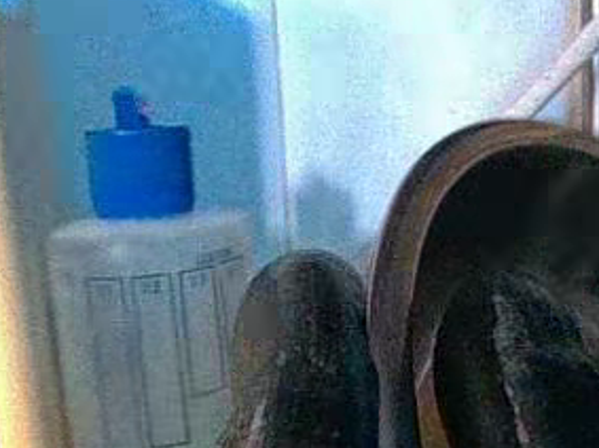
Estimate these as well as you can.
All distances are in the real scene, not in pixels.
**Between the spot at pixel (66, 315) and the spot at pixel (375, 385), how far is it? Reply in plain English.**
Roughly 18.5 cm.

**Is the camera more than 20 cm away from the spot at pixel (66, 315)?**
yes

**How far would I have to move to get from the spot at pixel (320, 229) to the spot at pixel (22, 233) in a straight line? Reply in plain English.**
Looks like 22.8 cm.

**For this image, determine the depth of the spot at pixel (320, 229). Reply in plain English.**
Around 45.6 cm.

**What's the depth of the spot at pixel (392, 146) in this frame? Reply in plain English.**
It's roughly 45.7 cm from the lens.

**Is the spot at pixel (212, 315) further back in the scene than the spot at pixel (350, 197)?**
no

